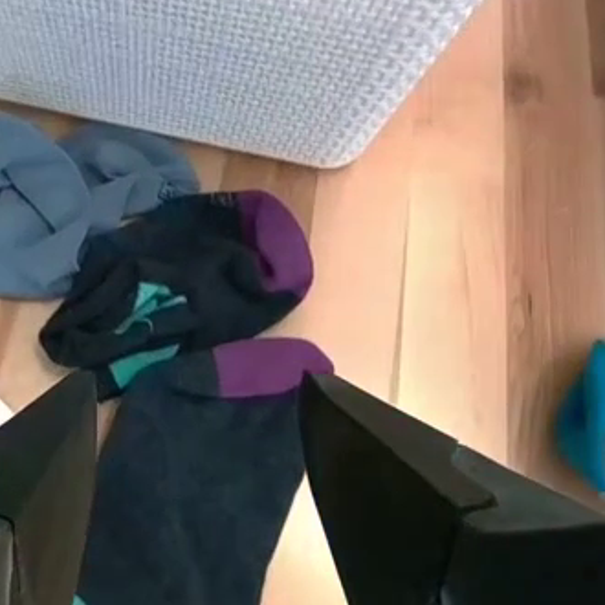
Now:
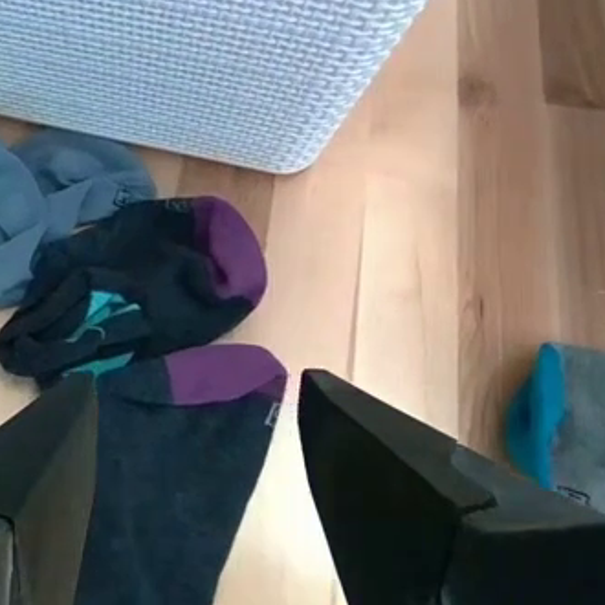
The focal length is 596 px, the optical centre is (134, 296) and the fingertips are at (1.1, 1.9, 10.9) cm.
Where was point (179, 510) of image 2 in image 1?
[226, 502]
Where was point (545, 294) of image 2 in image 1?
[597, 290]
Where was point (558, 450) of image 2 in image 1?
out of view
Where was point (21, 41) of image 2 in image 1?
[69, 32]
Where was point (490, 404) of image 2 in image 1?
[541, 400]
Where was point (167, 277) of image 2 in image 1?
[214, 270]
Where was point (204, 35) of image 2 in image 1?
[258, 26]
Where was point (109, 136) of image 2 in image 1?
[153, 130]
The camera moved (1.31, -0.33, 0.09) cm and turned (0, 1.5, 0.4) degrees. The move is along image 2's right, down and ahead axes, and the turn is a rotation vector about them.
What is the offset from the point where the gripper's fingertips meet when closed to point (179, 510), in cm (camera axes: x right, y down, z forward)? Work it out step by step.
Match in image 1: (226, 502)
Lens distortion: small
Without the rotation = (226, 502) rotated by (0, -1.5, -0.4) degrees = (212, 501)
Parallax in x = 212 - 179 = 33 px
Pixels from centre = 212 - 134 = 78 px
Depth = (focal length * move right - pixels from centre * move ahead) / parallax = (596 * 1.31 - 78 * 0.09) / 33 = (780.76 - 7.02) / 33 = 773.74 / 33 = 23.4 cm
Right of the camera = (x - centre x) * depth / focal length = (179 - 134) * 23.4 / 596 = 1.8 cm
Down from the camera = (y - centre y) * depth / focal length = (510 - 296) * 23.4 / 596 = 8.4 cm
From the fingertips = (right, down, depth) - fingertips = (1.8, 8.4, 23.4) - (1.1, 1.9, 10.9) = (0.7, 6.5, 12.5) cm
Between the fingers? no
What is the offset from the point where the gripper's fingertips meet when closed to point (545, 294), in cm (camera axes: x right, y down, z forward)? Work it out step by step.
Match in image 1: (597, 290)
Lens distortion: small, but the shift is too small to rely on once the turn is undone
Estimated depth: about 26.4 cm
Right of the camera: about 18.4 cm
Down from the camera: about -0.1 cm
From the fingertips = (right, down, depth) - fingertips = (18.4, -0.1, 26.4) - (1.1, 1.9, 10.9) = (17.3, -2.0, 15.5) cm
Between the fingers? no
